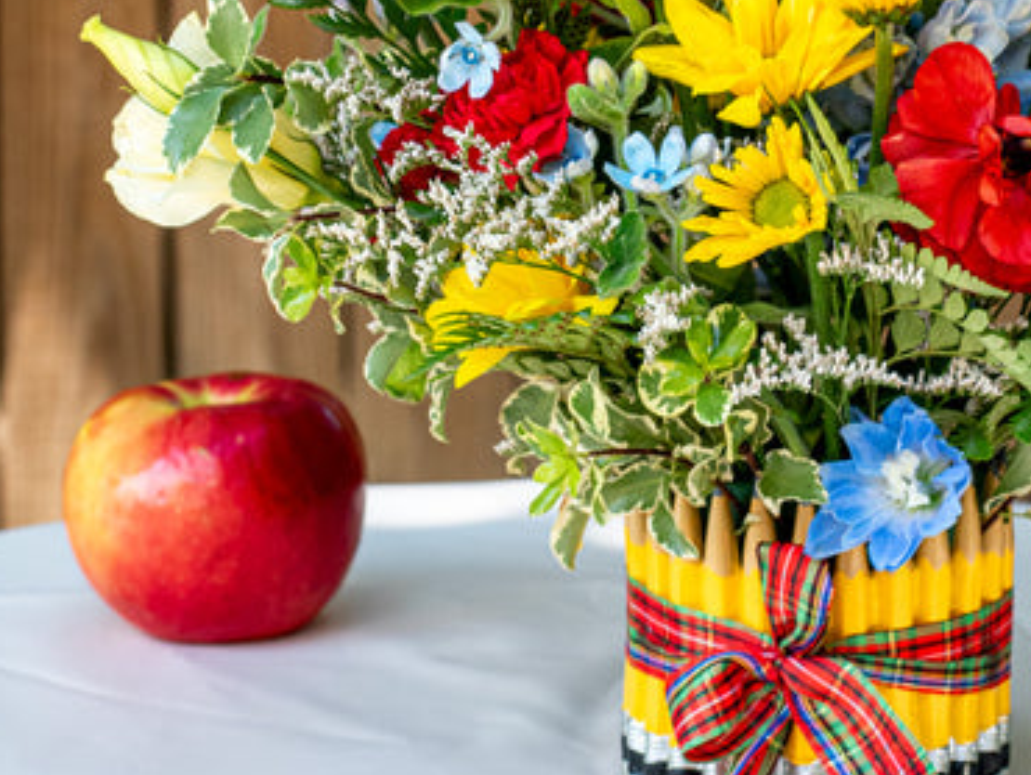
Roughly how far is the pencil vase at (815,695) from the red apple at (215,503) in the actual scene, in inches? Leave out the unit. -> 8.9
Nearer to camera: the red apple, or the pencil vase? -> pencil vase
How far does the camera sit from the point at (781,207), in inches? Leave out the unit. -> 29.7
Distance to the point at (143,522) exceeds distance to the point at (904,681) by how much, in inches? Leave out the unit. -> 6.0
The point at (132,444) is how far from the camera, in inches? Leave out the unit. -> 38.1
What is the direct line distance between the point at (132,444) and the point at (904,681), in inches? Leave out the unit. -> 10.7
